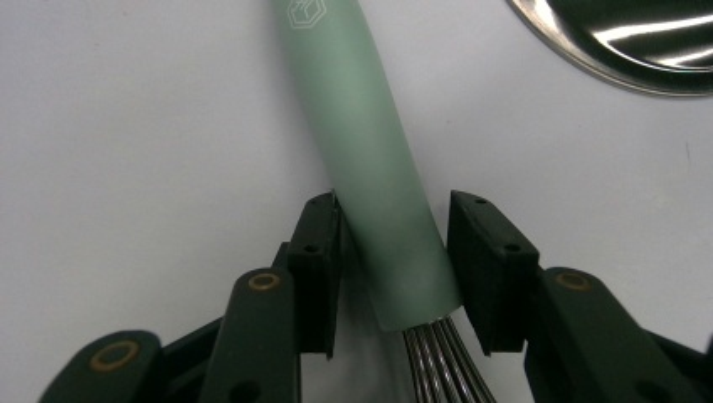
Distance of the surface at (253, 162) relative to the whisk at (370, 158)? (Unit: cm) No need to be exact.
Just about 5 centimeters.
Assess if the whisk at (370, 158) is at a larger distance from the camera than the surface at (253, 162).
no
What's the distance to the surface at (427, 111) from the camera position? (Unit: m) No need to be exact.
About 0.12 meters.
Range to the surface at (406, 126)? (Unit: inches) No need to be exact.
Around 5 inches.
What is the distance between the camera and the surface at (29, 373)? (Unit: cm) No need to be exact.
It's 10 centimeters away.
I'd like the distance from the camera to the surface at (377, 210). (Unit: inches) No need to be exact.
3 inches.
